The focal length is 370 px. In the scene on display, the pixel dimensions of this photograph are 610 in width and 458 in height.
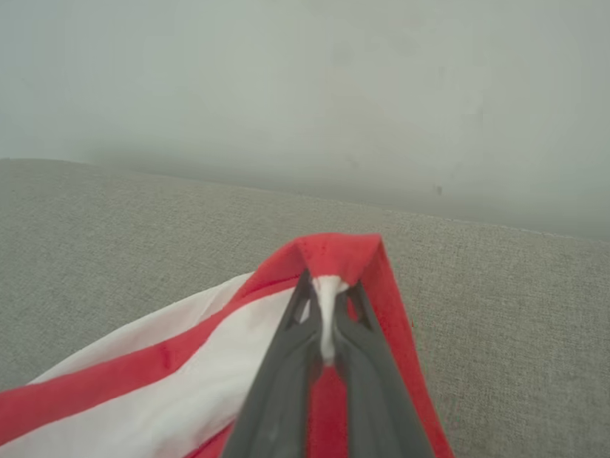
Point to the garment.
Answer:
(163, 401)

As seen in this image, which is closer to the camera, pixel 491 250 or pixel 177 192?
pixel 491 250

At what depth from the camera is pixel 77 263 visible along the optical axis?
10.27 inches

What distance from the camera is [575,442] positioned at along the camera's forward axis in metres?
0.113

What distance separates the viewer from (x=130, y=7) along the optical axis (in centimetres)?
38.8

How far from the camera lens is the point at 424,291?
0.176m

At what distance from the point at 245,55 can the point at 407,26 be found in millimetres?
158

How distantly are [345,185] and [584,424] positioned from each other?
345mm

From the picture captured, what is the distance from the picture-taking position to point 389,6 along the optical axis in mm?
284

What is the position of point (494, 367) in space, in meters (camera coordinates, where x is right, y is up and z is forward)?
(0.078, -0.057, 0.139)

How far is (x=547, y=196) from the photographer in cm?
33.2

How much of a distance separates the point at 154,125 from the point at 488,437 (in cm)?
50.9

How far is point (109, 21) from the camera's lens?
0.411 metres

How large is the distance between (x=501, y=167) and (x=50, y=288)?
37.4 cm

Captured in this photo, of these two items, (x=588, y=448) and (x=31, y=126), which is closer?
(x=588, y=448)

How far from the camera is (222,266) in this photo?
0.733 feet

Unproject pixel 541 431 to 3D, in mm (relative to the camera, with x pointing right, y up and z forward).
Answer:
(87, -74, 118)

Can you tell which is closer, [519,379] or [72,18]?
[519,379]
